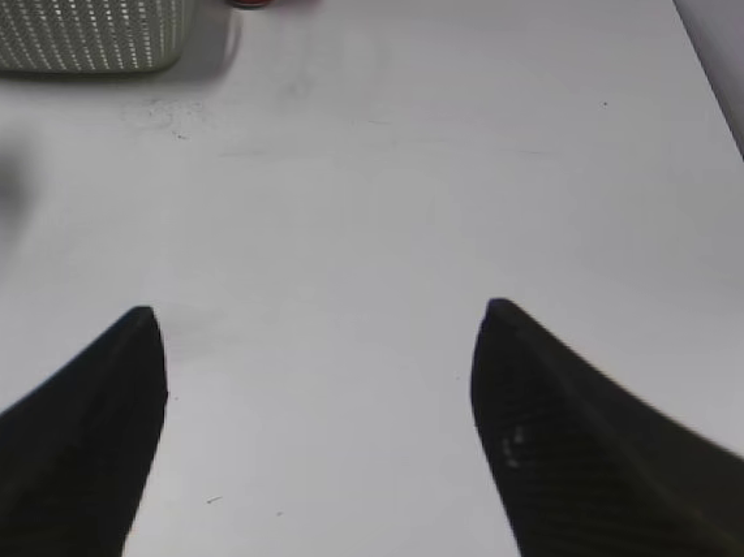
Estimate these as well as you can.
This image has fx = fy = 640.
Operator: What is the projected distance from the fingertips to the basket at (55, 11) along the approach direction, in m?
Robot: 0.35 m
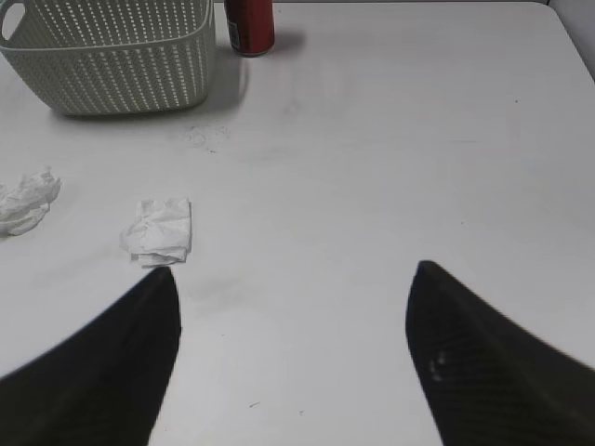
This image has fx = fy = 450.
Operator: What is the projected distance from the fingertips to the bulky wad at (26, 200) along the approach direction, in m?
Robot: 0.28 m
